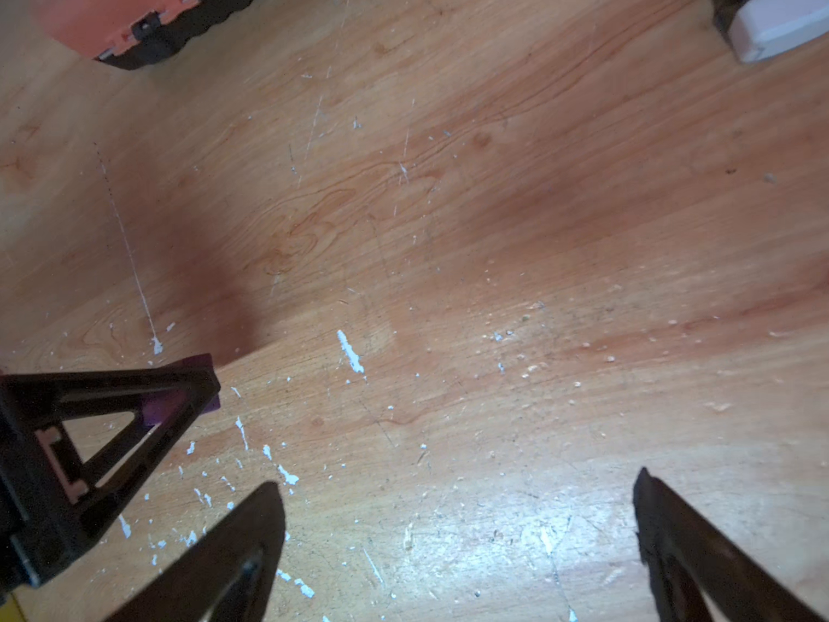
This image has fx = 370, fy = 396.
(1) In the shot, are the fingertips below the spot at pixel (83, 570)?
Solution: no
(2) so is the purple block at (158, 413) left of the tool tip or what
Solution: yes
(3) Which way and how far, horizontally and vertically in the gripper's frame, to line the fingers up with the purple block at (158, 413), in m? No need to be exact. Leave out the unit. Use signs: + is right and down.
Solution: (-0.15, 0.05)
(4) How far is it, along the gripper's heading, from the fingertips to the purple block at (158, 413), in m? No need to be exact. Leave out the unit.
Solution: 0.08
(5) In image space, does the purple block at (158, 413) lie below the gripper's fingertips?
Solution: no
